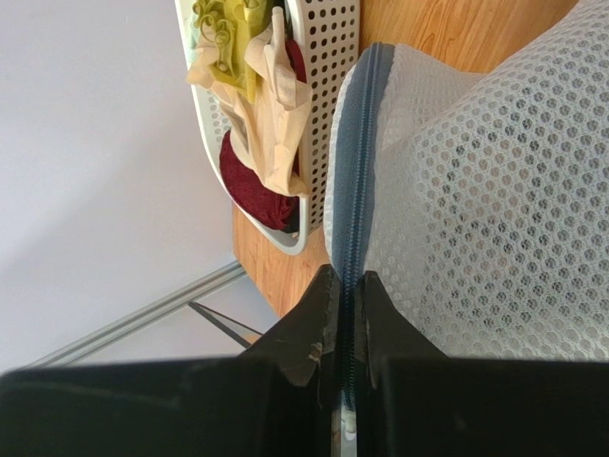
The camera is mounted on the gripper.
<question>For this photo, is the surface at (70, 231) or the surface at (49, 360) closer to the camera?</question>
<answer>surface at (70, 231)</answer>
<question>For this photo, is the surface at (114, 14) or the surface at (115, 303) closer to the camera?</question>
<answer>surface at (114, 14)</answer>
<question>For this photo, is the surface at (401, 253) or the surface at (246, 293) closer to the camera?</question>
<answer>surface at (401, 253)</answer>
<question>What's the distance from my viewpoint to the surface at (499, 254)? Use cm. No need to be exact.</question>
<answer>15</answer>
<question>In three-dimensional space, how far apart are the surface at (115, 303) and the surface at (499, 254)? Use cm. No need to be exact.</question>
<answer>97</answer>
